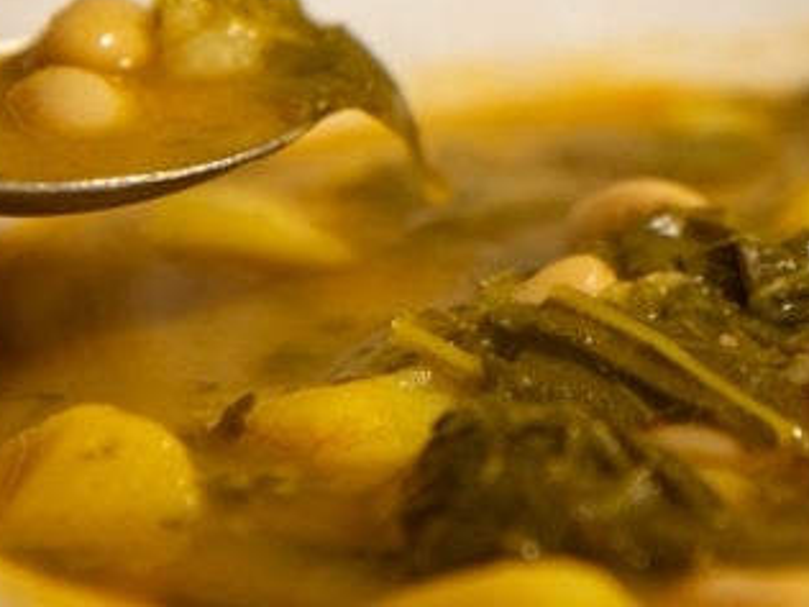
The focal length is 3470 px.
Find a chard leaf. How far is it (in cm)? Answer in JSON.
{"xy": [551, 493], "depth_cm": 37.3}
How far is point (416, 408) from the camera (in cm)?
39.7
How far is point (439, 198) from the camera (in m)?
0.485
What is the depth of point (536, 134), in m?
0.514
